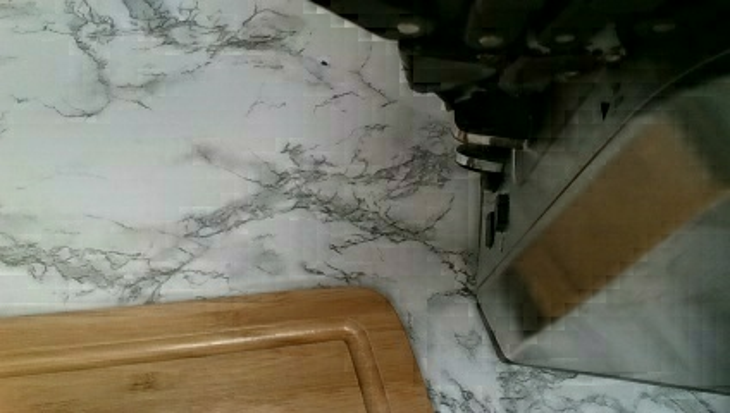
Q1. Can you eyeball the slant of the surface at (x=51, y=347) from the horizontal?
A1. 2 degrees

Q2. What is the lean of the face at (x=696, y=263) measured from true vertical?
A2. 3 degrees

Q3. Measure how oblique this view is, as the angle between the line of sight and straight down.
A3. 28 degrees

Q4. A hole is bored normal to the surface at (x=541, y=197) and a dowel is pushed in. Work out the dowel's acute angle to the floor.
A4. 1 degree

